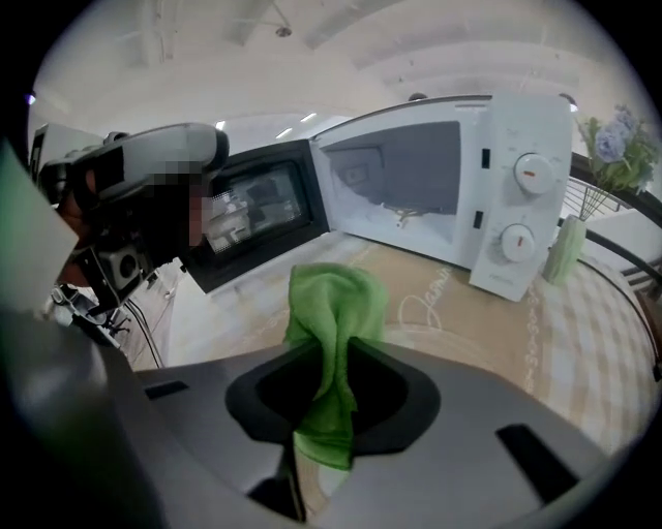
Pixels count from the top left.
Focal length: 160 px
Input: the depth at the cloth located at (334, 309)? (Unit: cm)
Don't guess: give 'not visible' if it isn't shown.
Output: 11.1 cm.
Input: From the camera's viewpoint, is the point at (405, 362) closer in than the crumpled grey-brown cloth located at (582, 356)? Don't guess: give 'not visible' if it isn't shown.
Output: not visible
